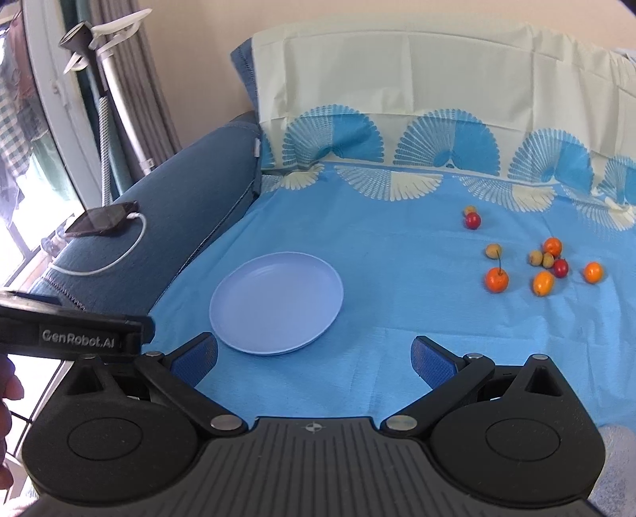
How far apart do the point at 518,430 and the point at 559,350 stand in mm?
369

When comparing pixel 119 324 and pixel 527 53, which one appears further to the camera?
pixel 527 53

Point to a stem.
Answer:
(499, 261)

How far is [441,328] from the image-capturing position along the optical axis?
35.8 centimetres

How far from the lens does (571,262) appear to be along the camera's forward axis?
1.257ft

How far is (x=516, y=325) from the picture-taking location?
33.0 cm

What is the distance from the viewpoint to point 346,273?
1.514 feet

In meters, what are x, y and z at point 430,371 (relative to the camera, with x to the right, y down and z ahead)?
(0.046, 0.042, 0.108)

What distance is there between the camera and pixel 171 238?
44.9 cm

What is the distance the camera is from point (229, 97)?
2.770 ft

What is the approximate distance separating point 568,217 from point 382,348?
521mm

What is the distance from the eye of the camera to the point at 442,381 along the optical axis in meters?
0.10

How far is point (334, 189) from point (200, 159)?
0.30 metres

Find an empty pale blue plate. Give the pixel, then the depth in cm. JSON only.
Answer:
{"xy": [276, 300], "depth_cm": 43.1}

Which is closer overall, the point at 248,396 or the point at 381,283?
the point at 248,396

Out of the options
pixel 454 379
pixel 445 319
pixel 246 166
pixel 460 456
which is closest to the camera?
pixel 460 456

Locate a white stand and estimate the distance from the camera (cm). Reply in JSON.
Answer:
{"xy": [119, 105], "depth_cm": 63.1}

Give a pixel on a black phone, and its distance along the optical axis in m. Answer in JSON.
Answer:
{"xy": [101, 219], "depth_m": 0.386}

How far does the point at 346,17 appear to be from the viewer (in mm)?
508

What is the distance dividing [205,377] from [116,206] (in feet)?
1.02

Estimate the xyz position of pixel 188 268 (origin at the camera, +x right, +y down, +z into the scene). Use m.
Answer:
(-0.213, 0.002, 0.468)
